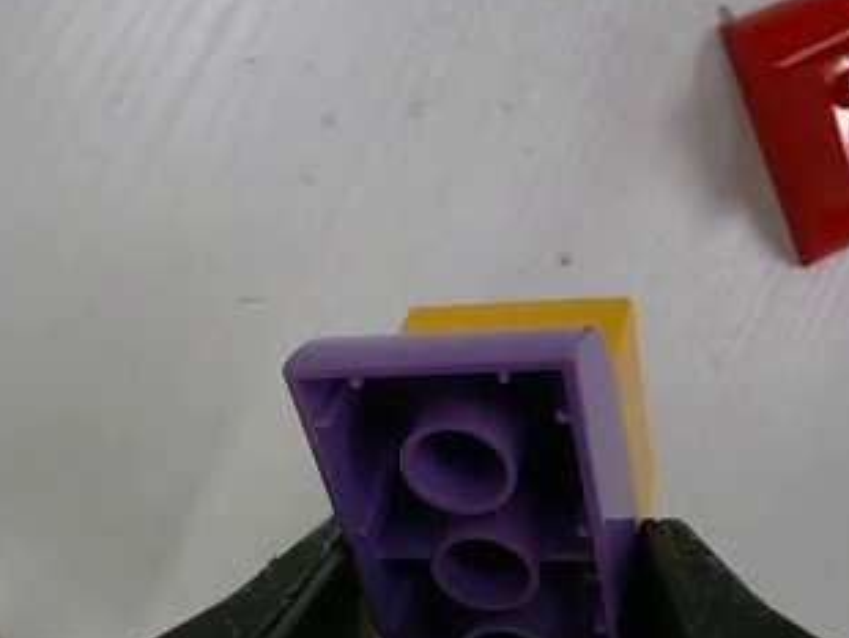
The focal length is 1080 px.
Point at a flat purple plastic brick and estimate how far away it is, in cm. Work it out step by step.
Pixel: (483, 532)
Opposite edges: (352, 546), (634, 536)
Apparent size = √((634 - 352)² + (546 - 536)²) = 282 px
Physical size ≈ 3.4 cm
Distance from the camera = focal length × physical size / apparent size = 1080 × 3.4 / 282 = 13.0 cm
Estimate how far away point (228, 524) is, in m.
0.24
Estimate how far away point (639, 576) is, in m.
0.14
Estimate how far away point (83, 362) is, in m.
0.23
